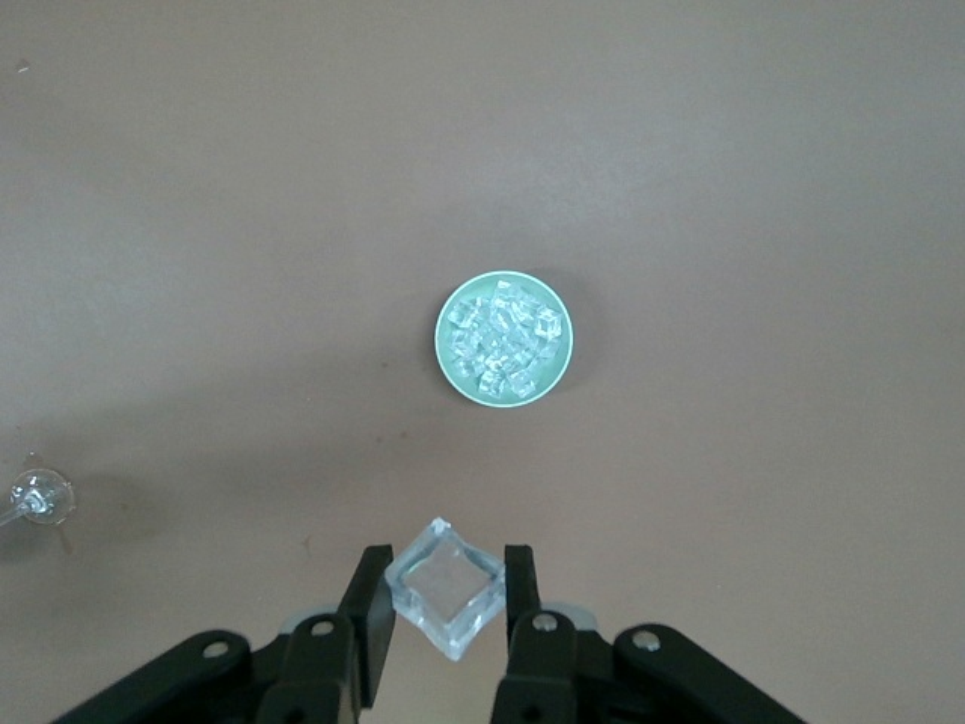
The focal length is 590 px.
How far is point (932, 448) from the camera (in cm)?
63.5
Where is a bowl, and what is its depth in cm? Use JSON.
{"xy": [480, 285], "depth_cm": 57.5}
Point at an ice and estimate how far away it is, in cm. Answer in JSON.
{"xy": [447, 584], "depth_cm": 15.5}
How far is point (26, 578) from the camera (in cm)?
67.6
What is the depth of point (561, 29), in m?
0.561
